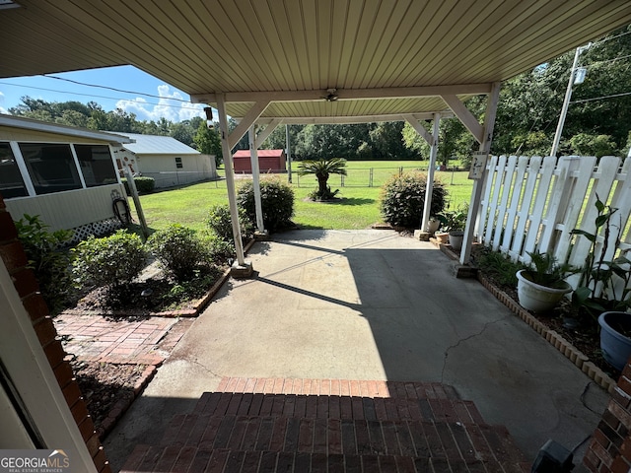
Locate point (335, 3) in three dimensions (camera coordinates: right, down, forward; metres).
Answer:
(0.14, -1.61, 1.79)

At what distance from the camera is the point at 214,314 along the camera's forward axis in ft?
11.1

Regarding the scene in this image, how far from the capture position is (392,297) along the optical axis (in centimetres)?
375

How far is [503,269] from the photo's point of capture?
13.3ft

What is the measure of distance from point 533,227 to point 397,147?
1530 inches

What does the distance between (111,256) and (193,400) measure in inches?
98.6

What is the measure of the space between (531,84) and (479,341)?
853 inches

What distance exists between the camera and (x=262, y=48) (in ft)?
7.97

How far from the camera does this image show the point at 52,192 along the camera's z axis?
259 inches

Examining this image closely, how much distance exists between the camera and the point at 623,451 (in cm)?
109

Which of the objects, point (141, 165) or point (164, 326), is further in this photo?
point (141, 165)

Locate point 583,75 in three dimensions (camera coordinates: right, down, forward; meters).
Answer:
(11.26, -6.78, 10.91)

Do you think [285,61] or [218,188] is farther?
[218,188]

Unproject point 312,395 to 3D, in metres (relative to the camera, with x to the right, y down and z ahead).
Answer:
(-0.03, 1.19, 1.94)

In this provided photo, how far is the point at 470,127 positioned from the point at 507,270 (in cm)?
222

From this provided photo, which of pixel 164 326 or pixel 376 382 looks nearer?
pixel 376 382

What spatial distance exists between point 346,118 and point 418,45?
13.2ft

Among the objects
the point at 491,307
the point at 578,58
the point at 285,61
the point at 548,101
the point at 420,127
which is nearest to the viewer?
the point at 285,61

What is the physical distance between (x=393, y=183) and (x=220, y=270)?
5052 mm

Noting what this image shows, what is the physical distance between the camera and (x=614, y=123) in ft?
51.5

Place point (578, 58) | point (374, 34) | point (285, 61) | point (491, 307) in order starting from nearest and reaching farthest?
point (374, 34), point (285, 61), point (491, 307), point (578, 58)

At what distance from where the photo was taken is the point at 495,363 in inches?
98.9

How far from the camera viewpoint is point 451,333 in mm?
2955
